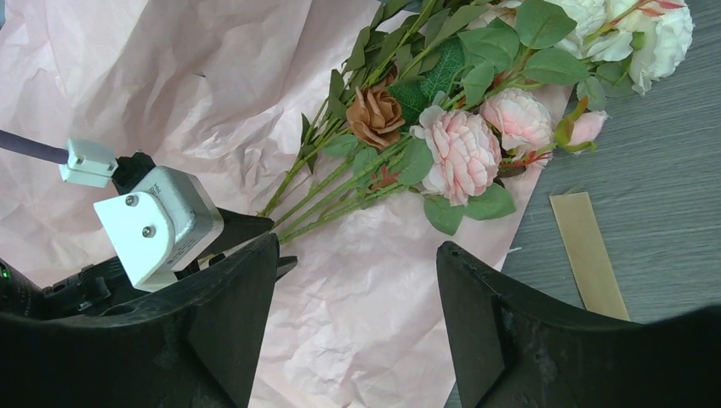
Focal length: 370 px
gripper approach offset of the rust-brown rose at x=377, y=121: 13.5 cm
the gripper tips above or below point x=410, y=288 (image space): above
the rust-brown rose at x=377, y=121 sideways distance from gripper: right 1.3 cm
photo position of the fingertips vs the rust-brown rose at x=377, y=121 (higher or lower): lower
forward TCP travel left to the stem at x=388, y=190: 12.4 cm
